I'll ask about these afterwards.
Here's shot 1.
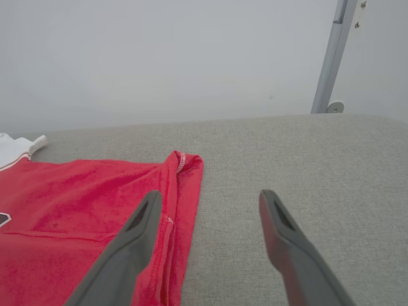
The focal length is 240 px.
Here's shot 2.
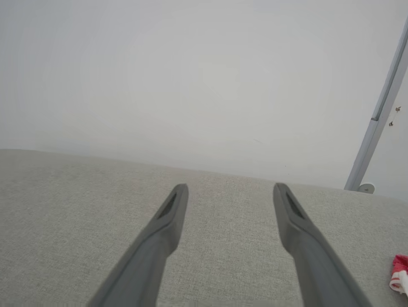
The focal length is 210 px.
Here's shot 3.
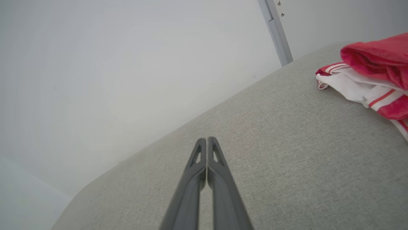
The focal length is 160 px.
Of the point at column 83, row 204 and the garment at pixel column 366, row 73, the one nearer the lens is the garment at pixel column 366, row 73.
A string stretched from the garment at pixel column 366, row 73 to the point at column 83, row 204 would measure 70.4 cm.
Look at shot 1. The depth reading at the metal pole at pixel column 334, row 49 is 52.0 cm.
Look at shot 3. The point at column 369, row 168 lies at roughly 14.6 cm from the camera.
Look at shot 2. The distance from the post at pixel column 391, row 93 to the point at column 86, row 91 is 76.2 cm.
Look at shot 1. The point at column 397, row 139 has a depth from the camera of 36.5 cm.
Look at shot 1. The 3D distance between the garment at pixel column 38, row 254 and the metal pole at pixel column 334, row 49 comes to 62.0 cm.
